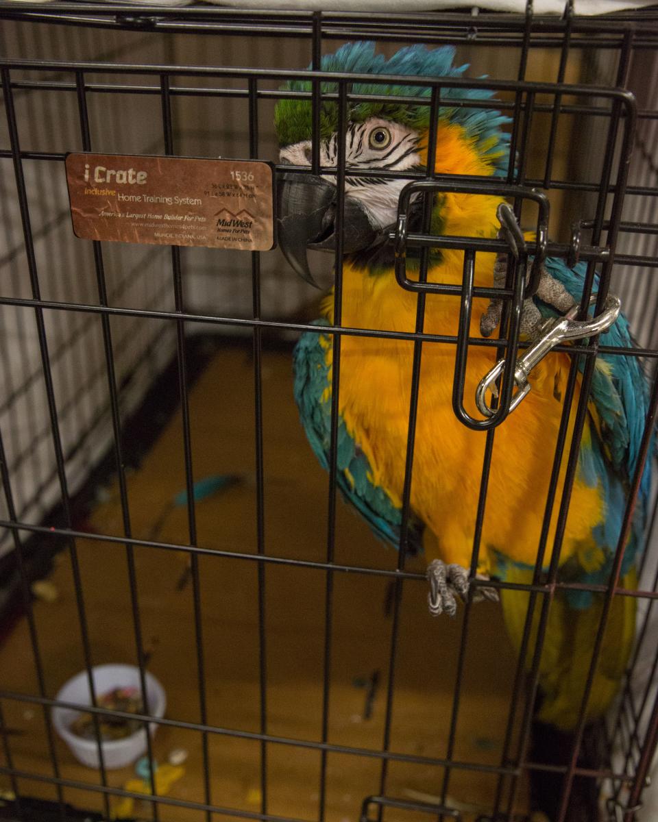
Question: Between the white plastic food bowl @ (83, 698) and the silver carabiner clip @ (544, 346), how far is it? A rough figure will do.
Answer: ~51 cm

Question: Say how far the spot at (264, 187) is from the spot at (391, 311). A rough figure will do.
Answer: ~16 cm

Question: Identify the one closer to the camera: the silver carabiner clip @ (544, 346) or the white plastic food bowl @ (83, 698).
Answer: The silver carabiner clip

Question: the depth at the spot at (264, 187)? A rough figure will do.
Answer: ~58 cm

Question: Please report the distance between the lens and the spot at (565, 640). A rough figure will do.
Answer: ~85 cm

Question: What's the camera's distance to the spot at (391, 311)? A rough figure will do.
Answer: ~72 cm

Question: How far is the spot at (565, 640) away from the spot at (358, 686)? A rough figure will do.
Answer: ~19 cm

